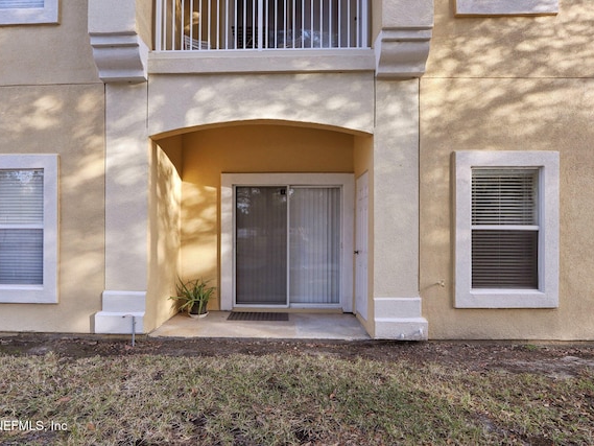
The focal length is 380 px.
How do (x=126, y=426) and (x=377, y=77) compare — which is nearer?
(x=126, y=426)

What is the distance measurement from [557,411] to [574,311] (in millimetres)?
2247

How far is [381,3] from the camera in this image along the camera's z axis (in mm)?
4725

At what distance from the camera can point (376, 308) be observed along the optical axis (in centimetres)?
501

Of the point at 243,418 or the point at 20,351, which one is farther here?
the point at 20,351

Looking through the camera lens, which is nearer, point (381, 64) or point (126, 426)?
point (126, 426)

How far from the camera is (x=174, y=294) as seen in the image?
20.7 ft

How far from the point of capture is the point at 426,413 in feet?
10.6

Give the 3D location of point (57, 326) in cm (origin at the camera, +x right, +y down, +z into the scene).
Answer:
(-330, 143, 510)

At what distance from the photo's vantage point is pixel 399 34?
15.4ft

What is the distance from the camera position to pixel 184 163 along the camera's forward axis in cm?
671

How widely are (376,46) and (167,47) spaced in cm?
322

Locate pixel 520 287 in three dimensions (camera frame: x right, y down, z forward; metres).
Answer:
(3.00, 0.87, 5.15)

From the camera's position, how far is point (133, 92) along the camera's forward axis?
5114mm

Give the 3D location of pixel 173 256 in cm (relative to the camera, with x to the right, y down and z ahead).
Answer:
(-208, 56, 627)

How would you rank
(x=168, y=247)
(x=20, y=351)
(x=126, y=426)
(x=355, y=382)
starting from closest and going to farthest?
(x=126, y=426) < (x=355, y=382) < (x=20, y=351) < (x=168, y=247)

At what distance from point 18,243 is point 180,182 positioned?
2.55 m

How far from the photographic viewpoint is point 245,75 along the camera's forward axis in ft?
16.8

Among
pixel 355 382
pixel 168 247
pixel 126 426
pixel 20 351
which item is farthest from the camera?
pixel 168 247

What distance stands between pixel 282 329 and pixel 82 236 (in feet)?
10.2

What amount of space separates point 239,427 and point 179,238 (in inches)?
163

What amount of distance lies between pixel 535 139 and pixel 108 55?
18.8ft

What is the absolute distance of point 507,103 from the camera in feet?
16.8
